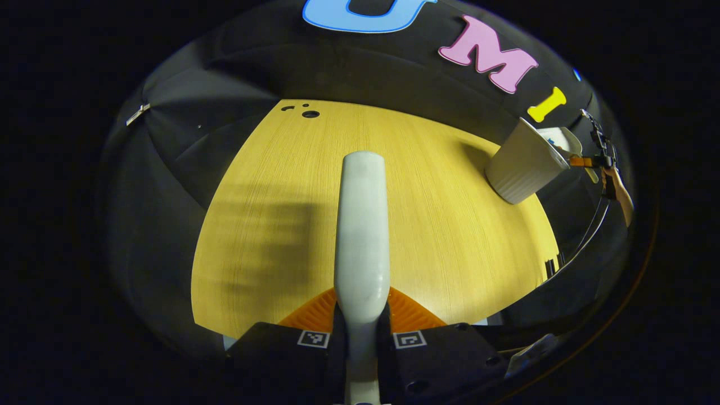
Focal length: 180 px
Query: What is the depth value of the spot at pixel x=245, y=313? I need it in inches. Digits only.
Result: 6.6
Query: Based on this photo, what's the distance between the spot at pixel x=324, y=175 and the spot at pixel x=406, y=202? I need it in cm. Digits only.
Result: 16.2
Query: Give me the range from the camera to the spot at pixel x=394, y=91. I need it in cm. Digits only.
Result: 45.0
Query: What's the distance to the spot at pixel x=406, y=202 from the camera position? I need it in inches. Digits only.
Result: 13.0
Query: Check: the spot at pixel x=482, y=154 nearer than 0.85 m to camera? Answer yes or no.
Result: Yes.
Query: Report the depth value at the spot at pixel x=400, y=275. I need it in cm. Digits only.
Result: 25.1
